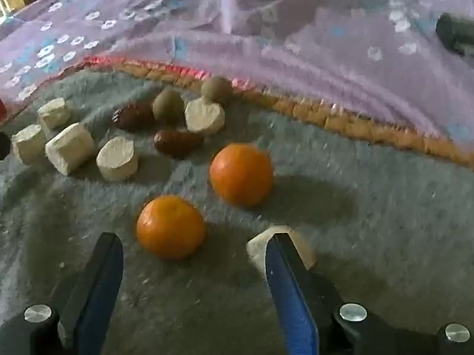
Input: If something were placed exactly halfway between the orange located at (170, 225) and the beige chunk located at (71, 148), would it appear to the left of the orange located at (170, 225)?
Output: Yes
Input: If someone said the orange located at (170, 225) is to the right of the beige chunk in this photo, would they be wrong?
Output: No
